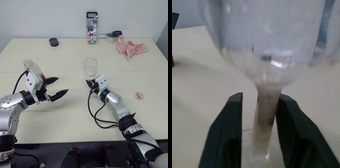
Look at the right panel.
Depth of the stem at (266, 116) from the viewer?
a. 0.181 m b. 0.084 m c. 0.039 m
b. 0.084 m
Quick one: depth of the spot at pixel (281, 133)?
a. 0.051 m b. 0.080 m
b. 0.080 m
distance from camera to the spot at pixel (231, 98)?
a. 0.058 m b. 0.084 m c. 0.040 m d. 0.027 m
b. 0.084 m
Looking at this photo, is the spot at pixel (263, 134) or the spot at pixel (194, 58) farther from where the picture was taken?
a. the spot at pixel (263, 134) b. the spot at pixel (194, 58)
b. the spot at pixel (194, 58)
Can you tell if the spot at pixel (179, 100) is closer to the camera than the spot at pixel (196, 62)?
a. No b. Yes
b. Yes
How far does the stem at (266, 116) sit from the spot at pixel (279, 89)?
0.020 m
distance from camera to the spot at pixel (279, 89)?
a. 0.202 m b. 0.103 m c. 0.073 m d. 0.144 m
c. 0.073 m
